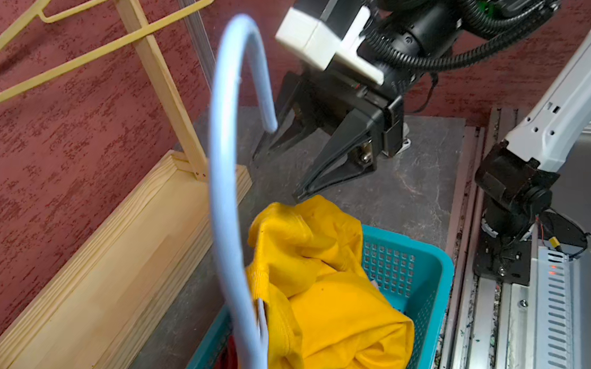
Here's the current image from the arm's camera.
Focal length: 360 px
Depth order question: does point x=160, y=215 come after point x=87, y=340 going away from the camera?
Yes
In this picture, how far from the camera is point x=77, y=29? In metres, please. Number only.
0.679
From the camera, how far is point x=90, y=228? In metres, please. Number only.
0.769
